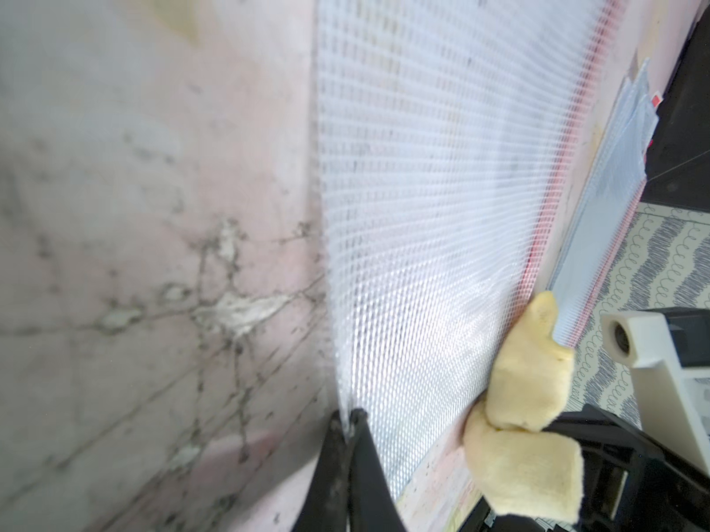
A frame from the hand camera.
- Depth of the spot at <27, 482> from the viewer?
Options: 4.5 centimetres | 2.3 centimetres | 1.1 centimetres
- 4.5 centimetres
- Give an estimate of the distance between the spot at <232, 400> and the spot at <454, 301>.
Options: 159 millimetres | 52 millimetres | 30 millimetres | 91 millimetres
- 91 millimetres
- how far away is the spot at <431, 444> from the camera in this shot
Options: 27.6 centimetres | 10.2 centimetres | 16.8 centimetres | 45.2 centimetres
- 16.8 centimetres
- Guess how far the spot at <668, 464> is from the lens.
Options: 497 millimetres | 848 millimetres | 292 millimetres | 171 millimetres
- 171 millimetres
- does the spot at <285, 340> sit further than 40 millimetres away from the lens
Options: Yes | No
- Yes
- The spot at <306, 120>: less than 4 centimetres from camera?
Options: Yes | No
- No
